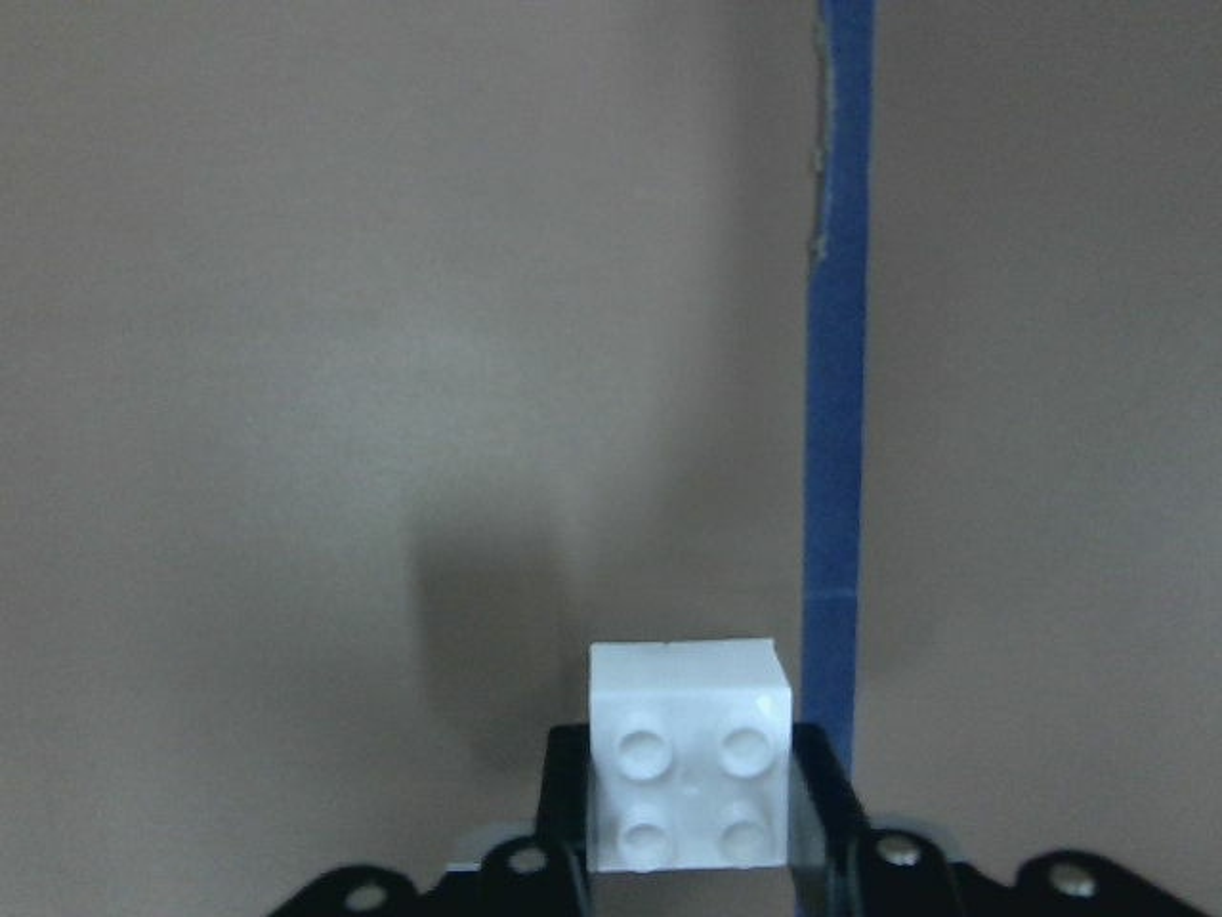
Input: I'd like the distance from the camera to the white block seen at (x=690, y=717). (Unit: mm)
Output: Approximately 143mm.
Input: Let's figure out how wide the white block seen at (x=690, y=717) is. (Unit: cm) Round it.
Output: Approximately 3cm.
